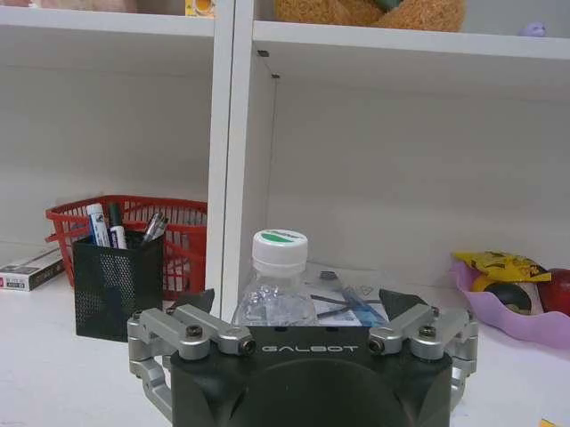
Measured from the camera, the farther of the surface at <118, 302> and the surface at <495, 51> is the surface at <118, 302>.
Measured from the camera, the surface at <411, 60> is 0.370 metres away.
The nearer to the camera, of the surface at <282, 108> and the surface at <498, 332>, is the surface at <498, 332>.
Given the surface at <476, 286> and the surface at <314, 44>, the farther one from the lens is the surface at <476, 286>.
